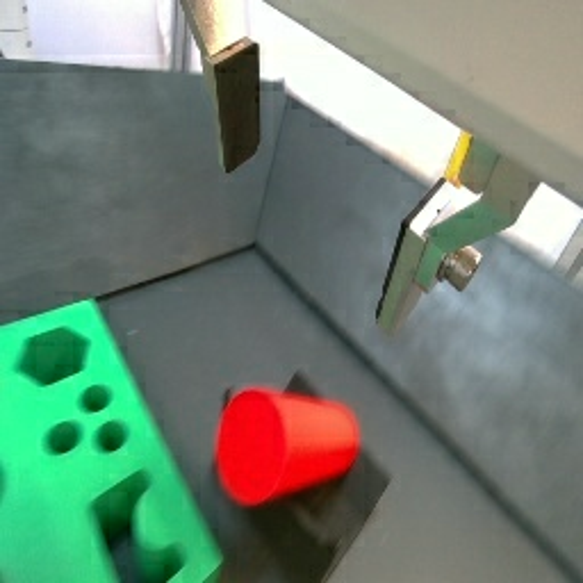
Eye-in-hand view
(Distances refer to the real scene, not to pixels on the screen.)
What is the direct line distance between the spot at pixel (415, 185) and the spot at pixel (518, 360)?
approx. 21.7cm
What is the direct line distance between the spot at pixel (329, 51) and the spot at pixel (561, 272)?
approx. 50.0cm
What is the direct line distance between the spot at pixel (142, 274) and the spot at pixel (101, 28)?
approx. 68.3cm
